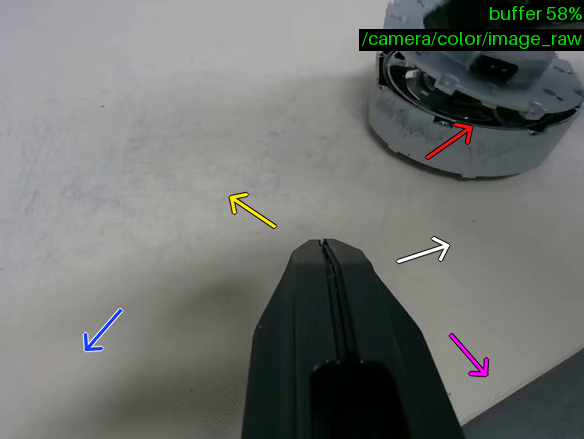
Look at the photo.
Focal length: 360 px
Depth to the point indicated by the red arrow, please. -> Around 14.7 centimetres.
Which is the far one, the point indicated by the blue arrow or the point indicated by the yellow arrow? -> The point indicated by the yellow arrow.
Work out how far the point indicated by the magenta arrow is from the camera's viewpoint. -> Around 10.7 centimetres.
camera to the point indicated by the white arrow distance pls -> Around 13.8 centimetres.
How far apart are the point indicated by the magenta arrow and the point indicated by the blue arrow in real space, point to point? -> Around 12.3 centimetres.
